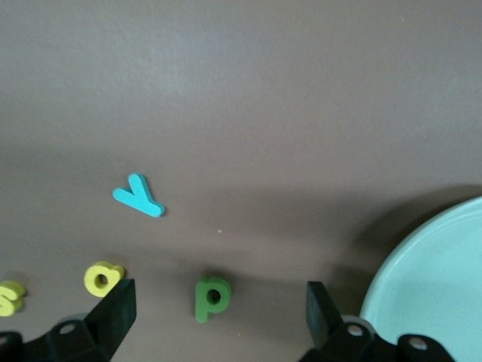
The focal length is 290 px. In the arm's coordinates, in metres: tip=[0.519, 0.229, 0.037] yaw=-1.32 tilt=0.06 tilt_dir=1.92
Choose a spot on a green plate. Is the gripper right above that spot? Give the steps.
Green plate: at (437, 279)
Going straight down, the gripper lands at: (231, 258)
Offset right in the picture ≈ 0.140 m
Offset up in the picture ≈ -0.011 m
Picture right, in the arm's axes = (cos(yaw), sin(yaw)) = (cos(-1.32), sin(-1.32)) = (0.248, -0.969)
Picture up, in the arm's axes = (-sin(yaw), cos(yaw)) = (0.969, 0.248)
Move = offset right × picture right + offset up × picture up = 0.140 × (0.248, -0.969) + (-0.011) × (0.969, 0.248) = (0.024, -0.138) m
Target = tip + move = (0.519, 0.229) + (0.024, -0.138) = (0.543, 0.091) m
Length of the move = √(0.024² + (-0.138)²) = 0.140 m
Lined up (within 0.02 m)? 0.140 ≥ 0.02, so no
